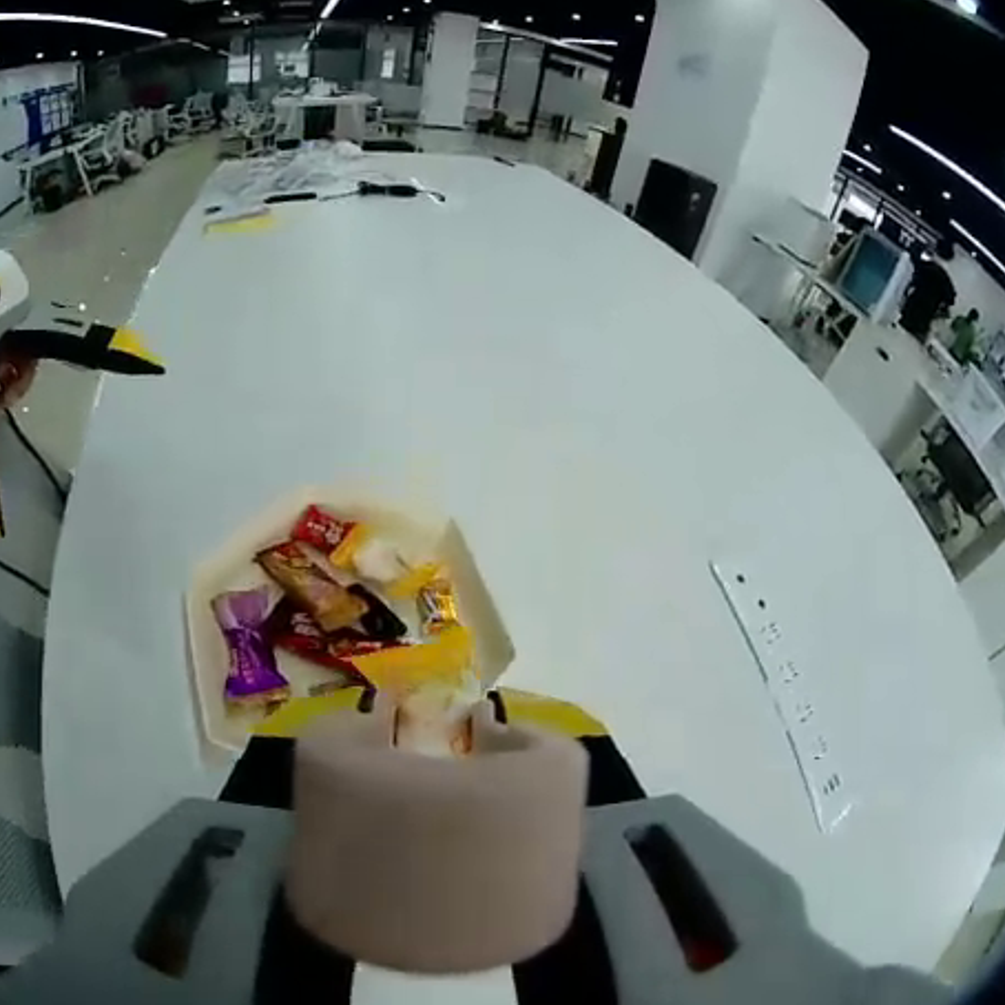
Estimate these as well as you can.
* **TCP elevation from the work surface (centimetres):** 17.4
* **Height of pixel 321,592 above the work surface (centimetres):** 2.8
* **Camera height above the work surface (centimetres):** 30.6
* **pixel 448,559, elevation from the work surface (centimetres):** 1.5
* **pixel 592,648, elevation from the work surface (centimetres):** 0.0
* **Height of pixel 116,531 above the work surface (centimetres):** 0.0
